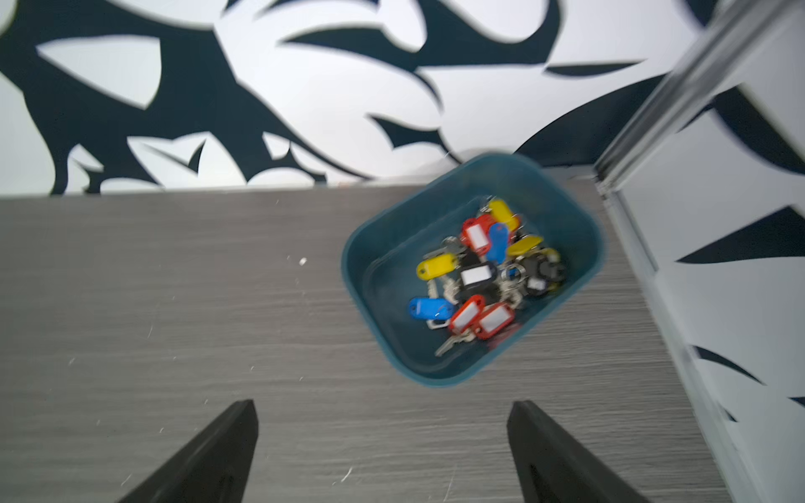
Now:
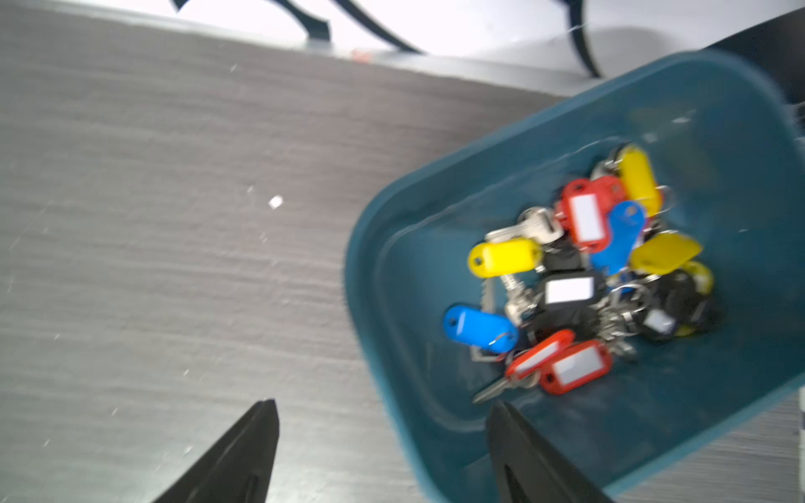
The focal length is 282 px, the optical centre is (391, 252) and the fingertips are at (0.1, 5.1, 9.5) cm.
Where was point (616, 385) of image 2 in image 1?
[519, 324]
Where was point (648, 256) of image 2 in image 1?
[515, 248]
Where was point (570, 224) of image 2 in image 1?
[469, 241]
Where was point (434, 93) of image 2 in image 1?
[385, 194]
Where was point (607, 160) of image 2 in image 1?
[483, 207]
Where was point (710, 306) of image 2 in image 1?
[559, 267]
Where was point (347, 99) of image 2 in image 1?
[339, 205]
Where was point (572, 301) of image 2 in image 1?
[480, 281]
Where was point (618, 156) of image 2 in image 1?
[488, 204]
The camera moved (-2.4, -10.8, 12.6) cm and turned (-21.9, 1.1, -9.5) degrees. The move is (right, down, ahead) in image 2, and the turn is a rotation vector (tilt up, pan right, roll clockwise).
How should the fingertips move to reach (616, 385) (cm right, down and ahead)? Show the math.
In image 1: (519, 324)
Lens distortion: small
Corrected for the turn = (519, 324) rotated by (21.9, -1.1, 9.5) degrees = (504, 234)
Shift in y = 234 - 385 = -151 px
Pixels from centre = 234 - 252 = -18 px
Depth = (focal length · move down - pixels from centre · move ahead) / shift = (282 · (-10.8) - (-18) · 12.6) / (-151) = (-3045.6 - (-226.8)) / (-151) = -2818.8 / (-151) = 18.7 cm
Right of the camera ≈ 15.0 cm
Down from the camera ≈ 8.2 cm
From the fingertips = (right, down, depth) - fingertips = (15.0, 8.2, 18.7) - (0.1, 5.1, 9.5) = (14.9, 3.1, 9.2) cm
Between the fingers? no
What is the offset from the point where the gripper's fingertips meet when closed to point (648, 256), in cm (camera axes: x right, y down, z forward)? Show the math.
In image 1: (515, 248)
Lens distortion: small
Corrected for the turn = (515, 248) rotated by (21.9, -1.1, 9.5) degrees = (525, 157)
Shift in x = 525 - 648 = -123 px
Pixels from centre = 525 - 391 = 134 px
Depth = (focal length · move right - pixels from centre · move ahead) / shift = (282 · (-2.4) - 134 · 12.6) / (-123) = (-676.8 - 1688.4) / (-123) = -2365.2 / (-123) = 19.2 cm
Right of the camera = (x - centre x) · depth / focal length = (648 - 391) · 19.2 / 282 = 17.5 cm
Down from the camera = (y - centre y) · depth / focal length = (256 - 252) · 19.2 / 282 = 0.3 cm
From the fingertips = (right, down, depth) - fingertips = (17.5, 0.3, 19.2) - (0.1, 5.1, 9.5) = (17.4, -4.8, 9.7) cm
Between the fingers? no
